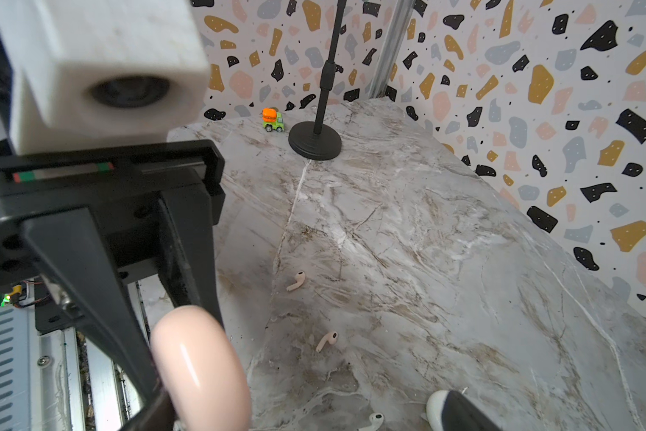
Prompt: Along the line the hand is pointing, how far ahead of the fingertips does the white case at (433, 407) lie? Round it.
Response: Around 15 centimetres forward.

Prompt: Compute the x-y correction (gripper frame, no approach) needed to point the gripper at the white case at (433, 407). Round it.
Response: It's 14 centimetres to the right and 21 centimetres down in the gripper's frame.

